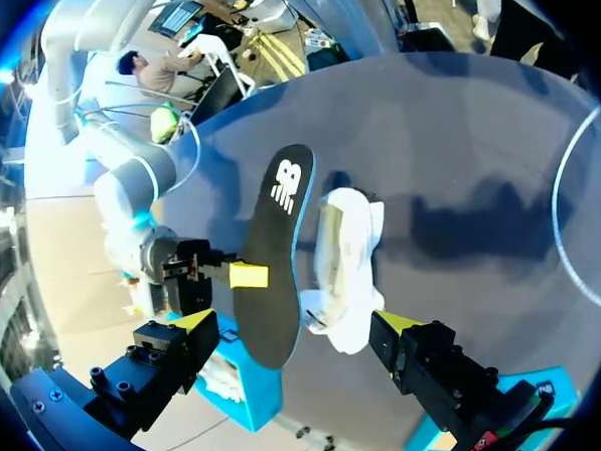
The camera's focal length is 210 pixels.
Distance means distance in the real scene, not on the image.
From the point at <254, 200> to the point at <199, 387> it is 690 mm.
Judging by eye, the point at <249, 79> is 989 mm from the camera.
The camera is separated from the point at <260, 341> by 217 mm.
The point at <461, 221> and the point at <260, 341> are 342 mm apart.
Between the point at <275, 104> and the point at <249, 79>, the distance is 793 mm.
